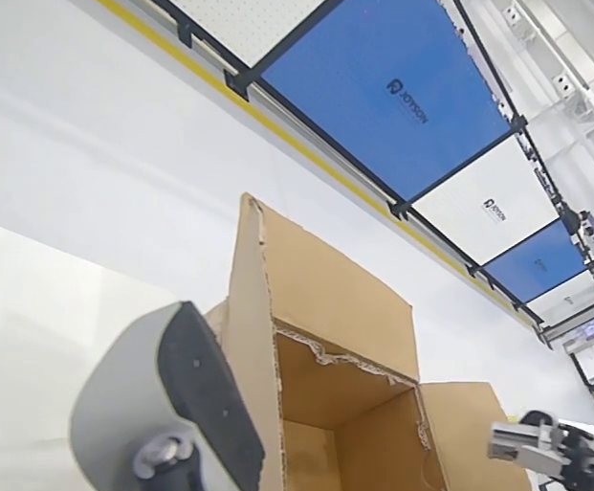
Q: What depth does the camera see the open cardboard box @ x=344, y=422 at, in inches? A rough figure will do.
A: ~24 inches
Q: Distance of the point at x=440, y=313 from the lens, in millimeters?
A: ~2961 millimeters
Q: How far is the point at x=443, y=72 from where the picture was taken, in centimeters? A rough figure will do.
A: ~258 centimeters
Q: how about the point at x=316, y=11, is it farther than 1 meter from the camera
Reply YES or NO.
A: YES
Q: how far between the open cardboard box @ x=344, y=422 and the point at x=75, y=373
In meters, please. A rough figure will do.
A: ~0.32 meters
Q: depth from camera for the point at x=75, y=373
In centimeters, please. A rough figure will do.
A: ~47 centimeters
